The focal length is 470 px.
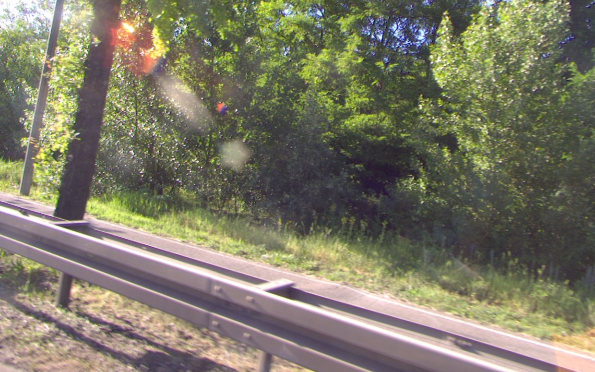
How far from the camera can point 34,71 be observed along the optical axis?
656 inches

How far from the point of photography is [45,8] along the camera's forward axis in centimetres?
1182

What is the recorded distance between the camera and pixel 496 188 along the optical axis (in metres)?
9.43

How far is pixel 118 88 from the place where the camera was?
12223mm

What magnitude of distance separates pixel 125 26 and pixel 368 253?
848cm

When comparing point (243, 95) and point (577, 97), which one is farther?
point (243, 95)

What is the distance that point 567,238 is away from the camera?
30.9ft

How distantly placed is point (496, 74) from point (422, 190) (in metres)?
3.74

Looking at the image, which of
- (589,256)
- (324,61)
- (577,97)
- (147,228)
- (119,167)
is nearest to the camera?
(147,228)

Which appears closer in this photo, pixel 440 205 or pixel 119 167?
pixel 440 205

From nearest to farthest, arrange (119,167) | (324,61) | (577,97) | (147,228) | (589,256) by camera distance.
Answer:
(147,228) → (577,97) → (589,256) → (119,167) → (324,61)

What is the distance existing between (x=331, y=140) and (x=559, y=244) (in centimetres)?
694

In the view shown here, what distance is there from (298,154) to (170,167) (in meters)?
3.21

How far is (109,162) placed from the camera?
575 inches

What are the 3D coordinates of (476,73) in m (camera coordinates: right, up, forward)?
(3.72, 2.26, 9.81)

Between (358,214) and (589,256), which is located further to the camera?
(358,214)

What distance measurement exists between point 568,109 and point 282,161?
6.31 metres

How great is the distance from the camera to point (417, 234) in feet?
39.2

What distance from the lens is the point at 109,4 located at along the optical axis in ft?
16.2

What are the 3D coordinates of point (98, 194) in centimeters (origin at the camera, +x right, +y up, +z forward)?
(-531, -22, 1257)

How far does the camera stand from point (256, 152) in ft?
35.5

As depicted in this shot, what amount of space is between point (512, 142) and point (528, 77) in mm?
1345

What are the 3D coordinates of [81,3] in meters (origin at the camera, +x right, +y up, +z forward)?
(-2.29, 1.86, 4.88)
